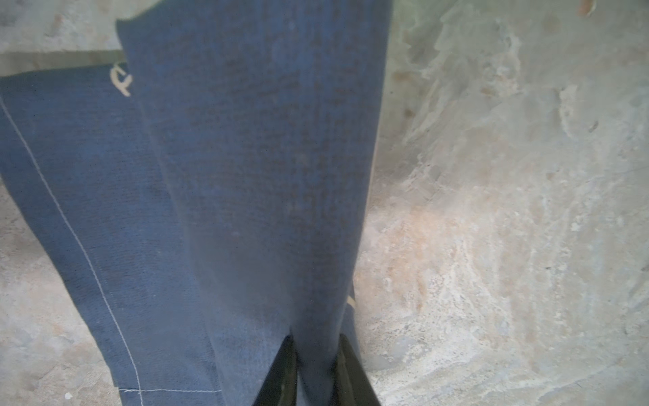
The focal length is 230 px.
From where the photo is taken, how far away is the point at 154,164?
132mm

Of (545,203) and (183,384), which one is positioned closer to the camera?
(545,203)

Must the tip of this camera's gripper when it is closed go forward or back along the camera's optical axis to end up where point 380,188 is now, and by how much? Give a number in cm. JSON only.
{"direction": "forward", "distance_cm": 4.4}

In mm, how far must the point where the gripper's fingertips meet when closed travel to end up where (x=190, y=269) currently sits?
103

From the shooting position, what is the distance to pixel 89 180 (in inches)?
5.34

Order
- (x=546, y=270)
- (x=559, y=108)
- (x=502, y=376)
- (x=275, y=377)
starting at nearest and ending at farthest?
(x=275, y=377)
(x=559, y=108)
(x=546, y=270)
(x=502, y=376)

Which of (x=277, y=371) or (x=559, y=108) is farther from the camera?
(x=559, y=108)

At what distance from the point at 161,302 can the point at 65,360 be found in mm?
122

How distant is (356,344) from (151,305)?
15.3cm

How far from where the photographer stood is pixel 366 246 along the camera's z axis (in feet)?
0.493

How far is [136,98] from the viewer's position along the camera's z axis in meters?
0.122

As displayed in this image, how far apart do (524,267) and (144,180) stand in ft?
0.798

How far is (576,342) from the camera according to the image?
0.161 m

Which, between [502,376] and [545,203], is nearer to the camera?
[545,203]

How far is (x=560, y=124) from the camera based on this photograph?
124 millimetres

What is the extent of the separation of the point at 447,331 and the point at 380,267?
7.0 cm

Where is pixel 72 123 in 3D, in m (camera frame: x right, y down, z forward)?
(-0.138, -0.047, 0.128)

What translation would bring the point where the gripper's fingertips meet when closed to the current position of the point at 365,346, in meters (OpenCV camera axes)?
(0.037, 0.045, 0.078)

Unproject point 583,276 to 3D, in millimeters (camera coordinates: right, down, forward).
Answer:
(174, 39, 147)

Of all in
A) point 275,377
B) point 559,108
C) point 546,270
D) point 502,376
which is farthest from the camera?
point 502,376

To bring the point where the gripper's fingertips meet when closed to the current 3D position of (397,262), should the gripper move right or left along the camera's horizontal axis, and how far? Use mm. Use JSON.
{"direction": "right", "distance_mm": 54}

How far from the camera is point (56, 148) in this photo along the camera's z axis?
131 millimetres

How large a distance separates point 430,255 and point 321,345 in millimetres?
101

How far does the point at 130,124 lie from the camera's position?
0.128 metres

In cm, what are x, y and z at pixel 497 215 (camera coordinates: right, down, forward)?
(11.1, 0.2, 13.9)

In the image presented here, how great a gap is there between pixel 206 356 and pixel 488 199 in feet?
0.728

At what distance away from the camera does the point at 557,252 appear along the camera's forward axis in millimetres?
143
